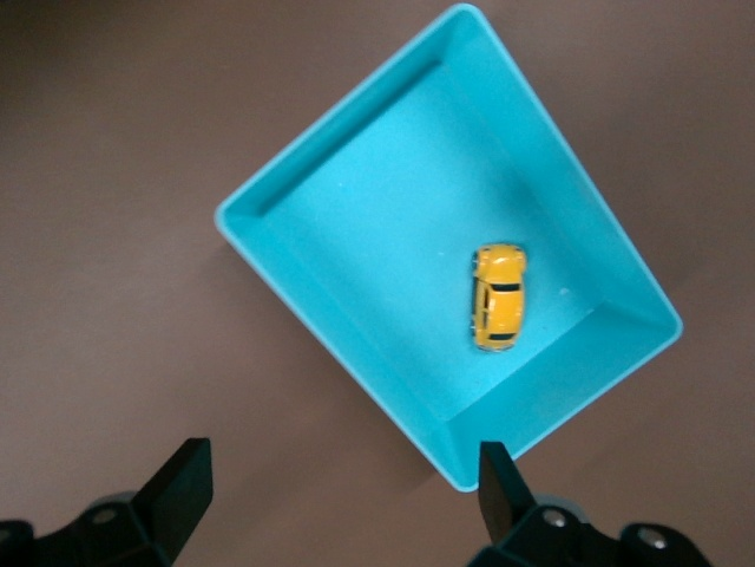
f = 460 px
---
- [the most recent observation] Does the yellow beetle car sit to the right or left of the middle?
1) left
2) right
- 2
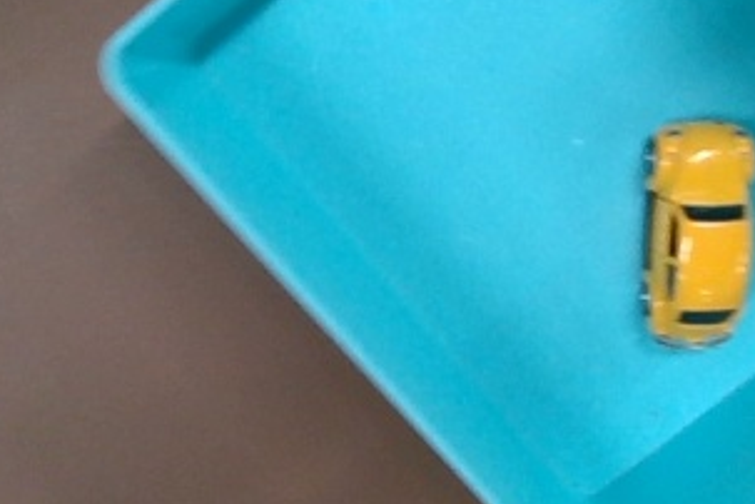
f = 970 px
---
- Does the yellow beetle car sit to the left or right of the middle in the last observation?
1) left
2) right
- 2
